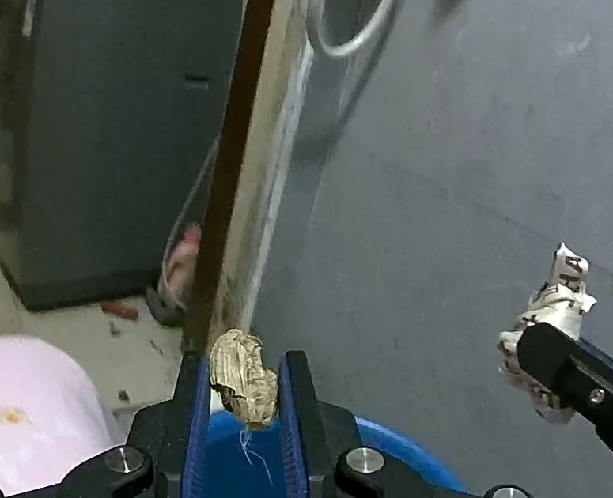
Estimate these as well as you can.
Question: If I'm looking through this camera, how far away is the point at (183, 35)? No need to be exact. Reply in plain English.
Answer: The point at (183, 35) lies at roughly 1.01m from the camera.

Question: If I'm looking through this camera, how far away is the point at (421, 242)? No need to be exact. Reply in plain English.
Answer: The point at (421, 242) lies at roughly 0.77m from the camera.

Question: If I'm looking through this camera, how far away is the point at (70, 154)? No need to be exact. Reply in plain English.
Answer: The point at (70, 154) lies at roughly 0.94m from the camera.

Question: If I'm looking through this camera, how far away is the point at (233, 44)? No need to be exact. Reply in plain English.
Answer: The point at (233, 44) lies at roughly 1.12m from the camera.

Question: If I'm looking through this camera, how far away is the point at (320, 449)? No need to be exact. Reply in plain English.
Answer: The point at (320, 449) lies at roughly 0.08m from the camera.

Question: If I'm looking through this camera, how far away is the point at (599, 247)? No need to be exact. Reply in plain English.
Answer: The point at (599, 247) lies at roughly 0.55m from the camera.

